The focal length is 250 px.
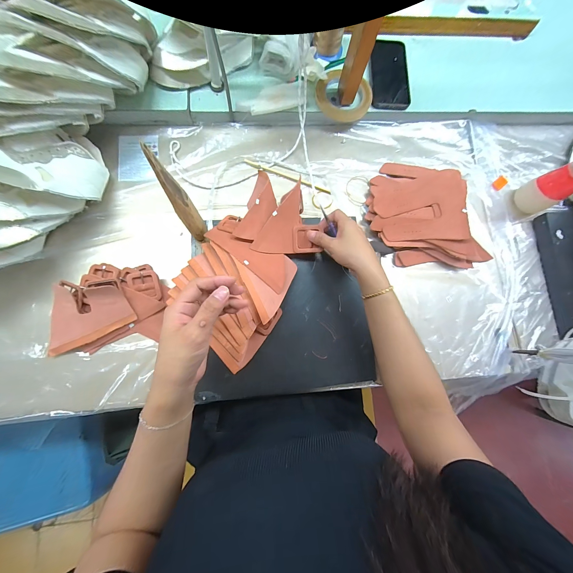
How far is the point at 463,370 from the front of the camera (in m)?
0.453

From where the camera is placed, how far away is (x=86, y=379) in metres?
0.413

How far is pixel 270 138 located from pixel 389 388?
50.9cm

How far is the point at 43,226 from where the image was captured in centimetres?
39.0

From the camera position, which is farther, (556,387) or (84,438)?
(84,438)

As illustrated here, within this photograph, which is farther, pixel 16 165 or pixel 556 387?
pixel 556 387

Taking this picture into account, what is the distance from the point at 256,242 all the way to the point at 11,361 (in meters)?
0.445

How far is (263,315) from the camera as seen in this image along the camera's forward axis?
0.370 meters

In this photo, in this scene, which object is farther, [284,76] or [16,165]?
[284,76]

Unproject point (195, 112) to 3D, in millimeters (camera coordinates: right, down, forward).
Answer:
(-180, -346, 491)

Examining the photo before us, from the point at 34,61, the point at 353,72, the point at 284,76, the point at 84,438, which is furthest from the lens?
the point at 84,438

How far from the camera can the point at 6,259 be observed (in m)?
0.380

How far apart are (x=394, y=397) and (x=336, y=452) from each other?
143 millimetres

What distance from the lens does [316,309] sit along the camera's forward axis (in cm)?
43.5

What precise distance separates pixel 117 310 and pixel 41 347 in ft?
0.473

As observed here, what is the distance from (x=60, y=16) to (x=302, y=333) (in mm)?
557

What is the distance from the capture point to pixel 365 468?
0.214 metres

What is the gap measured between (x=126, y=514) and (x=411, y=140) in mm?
754

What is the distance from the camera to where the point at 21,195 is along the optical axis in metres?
0.366

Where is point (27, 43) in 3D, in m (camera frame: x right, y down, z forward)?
(-0.400, -0.375, 0.381)

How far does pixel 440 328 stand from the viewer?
0.463 m

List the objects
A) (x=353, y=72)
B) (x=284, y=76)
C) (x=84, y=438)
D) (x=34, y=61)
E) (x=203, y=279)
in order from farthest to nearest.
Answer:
(x=84, y=438), (x=284, y=76), (x=353, y=72), (x=34, y=61), (x=203, y=279)

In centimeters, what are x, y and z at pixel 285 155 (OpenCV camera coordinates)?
(-0.2, -26.6, 50.1)
